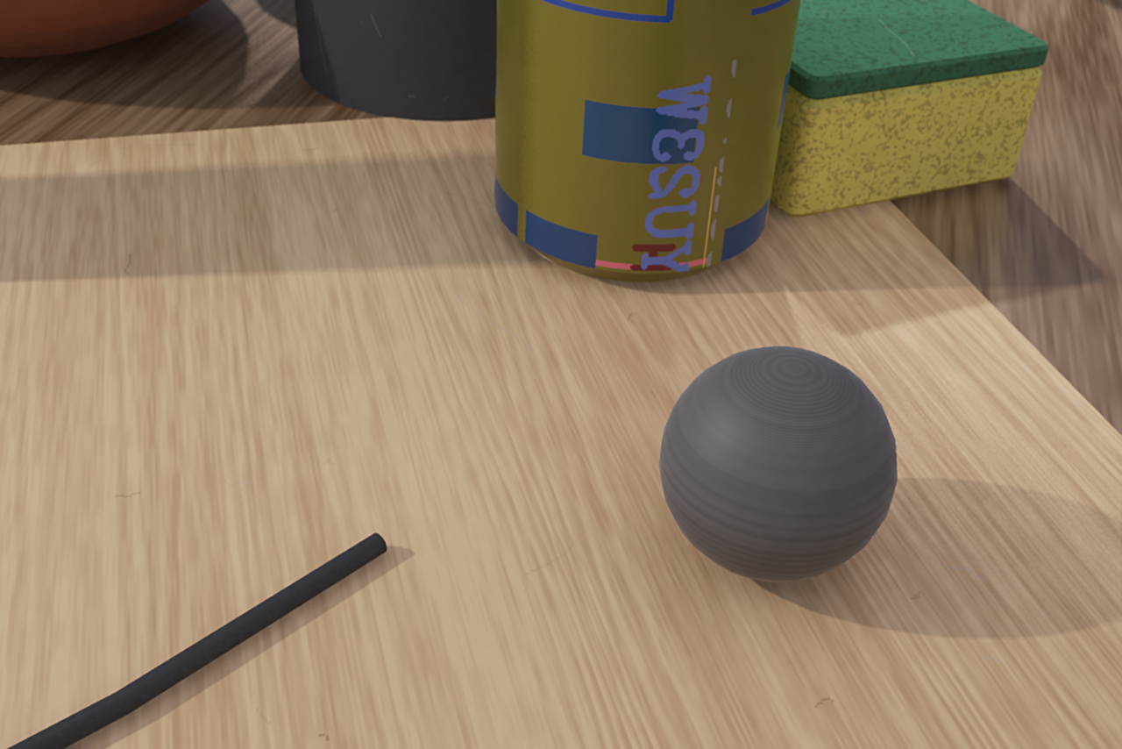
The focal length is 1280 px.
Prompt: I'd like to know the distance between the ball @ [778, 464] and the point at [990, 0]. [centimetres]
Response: 33.9 cm

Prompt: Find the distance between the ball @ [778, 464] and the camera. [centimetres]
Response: 19.7 cm

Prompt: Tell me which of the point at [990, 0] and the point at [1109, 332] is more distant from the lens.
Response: the point at [990, 0]

